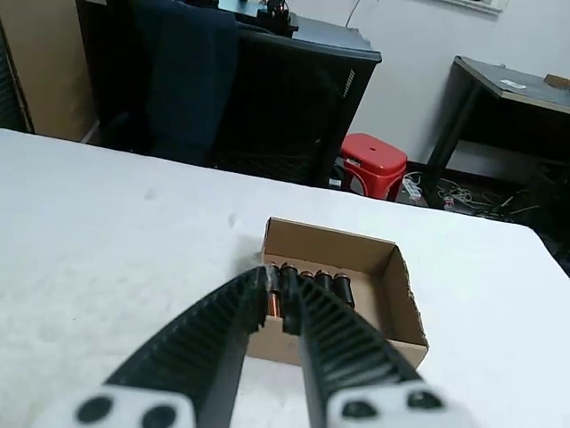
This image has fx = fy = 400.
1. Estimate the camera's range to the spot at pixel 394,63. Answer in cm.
199.6 centimeters.
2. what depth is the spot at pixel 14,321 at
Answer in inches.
13.1 inches.
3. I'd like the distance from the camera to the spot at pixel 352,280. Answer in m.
0.459 meters.
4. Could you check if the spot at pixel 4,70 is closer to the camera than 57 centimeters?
No.
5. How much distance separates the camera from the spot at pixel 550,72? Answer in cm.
205.4 centimeters.
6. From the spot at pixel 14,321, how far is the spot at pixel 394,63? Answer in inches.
78.7 inches.
